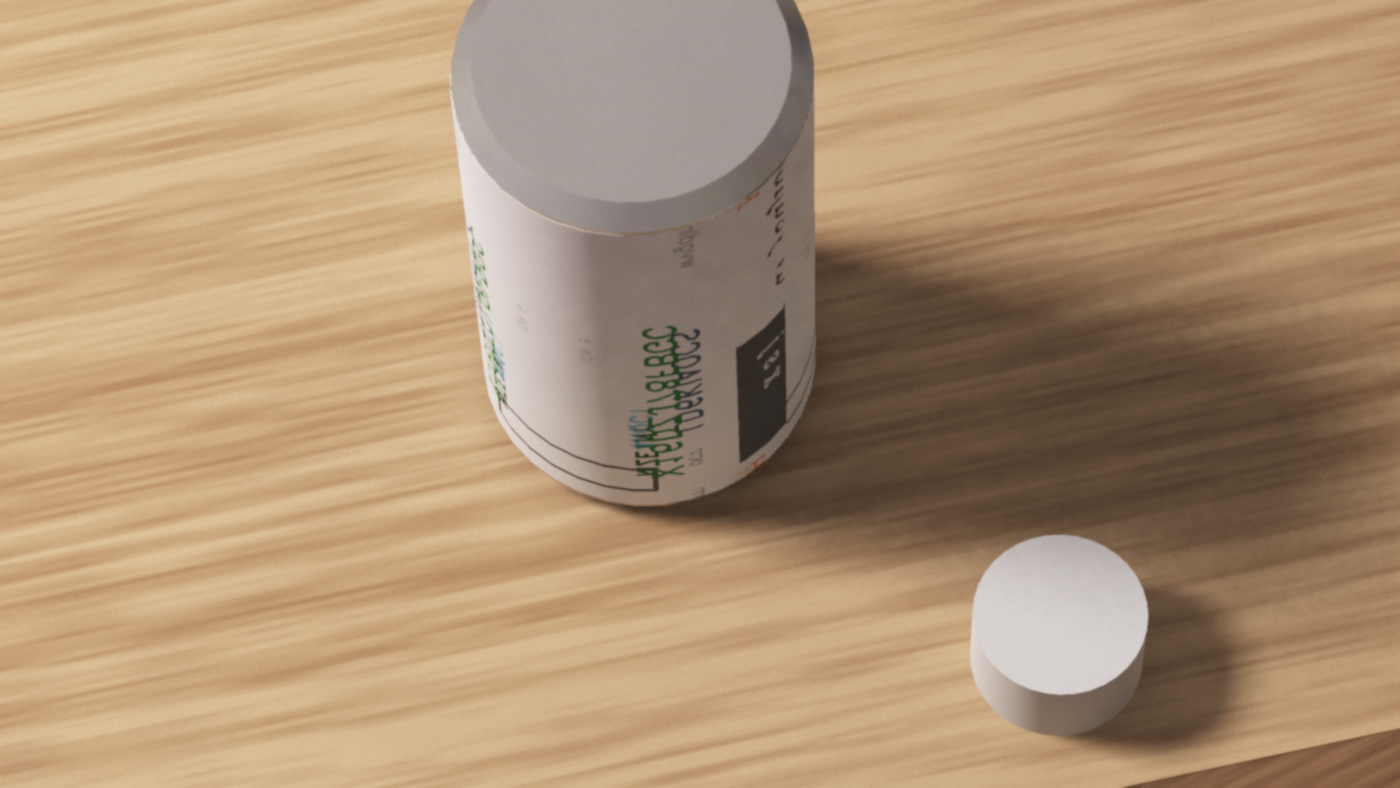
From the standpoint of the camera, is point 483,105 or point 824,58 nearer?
point 483,105

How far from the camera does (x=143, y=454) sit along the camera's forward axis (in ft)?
3.678

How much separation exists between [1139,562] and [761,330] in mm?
98

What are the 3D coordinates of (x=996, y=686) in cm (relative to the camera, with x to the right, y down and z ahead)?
(5.7, 5.6, 108.2)

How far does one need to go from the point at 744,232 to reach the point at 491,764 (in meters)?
0.131

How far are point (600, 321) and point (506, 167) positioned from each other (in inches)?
1.69

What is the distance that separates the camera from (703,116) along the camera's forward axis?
1.013 m

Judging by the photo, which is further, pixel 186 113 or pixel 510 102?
pixel 186 113

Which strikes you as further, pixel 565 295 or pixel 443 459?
pixel 443 459

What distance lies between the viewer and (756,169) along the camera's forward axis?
1.010 meters

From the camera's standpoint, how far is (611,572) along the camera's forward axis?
110.7cm

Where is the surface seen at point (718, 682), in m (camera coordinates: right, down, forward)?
(0.004, 0.056, 1.096)

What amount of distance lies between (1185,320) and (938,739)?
104 millimetres

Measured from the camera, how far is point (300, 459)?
1120 mm

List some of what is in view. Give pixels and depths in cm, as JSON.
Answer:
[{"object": "cylinder", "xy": [1058, 635], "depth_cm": 107.8}]

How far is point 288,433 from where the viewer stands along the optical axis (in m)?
1.122

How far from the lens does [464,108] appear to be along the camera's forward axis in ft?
3.338

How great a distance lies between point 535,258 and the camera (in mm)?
1027
